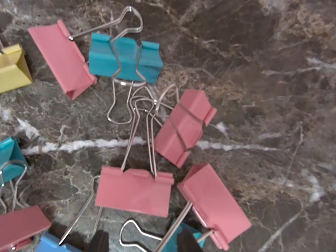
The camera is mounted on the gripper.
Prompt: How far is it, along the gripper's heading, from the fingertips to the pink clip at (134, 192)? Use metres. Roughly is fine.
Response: 0.04 metres.

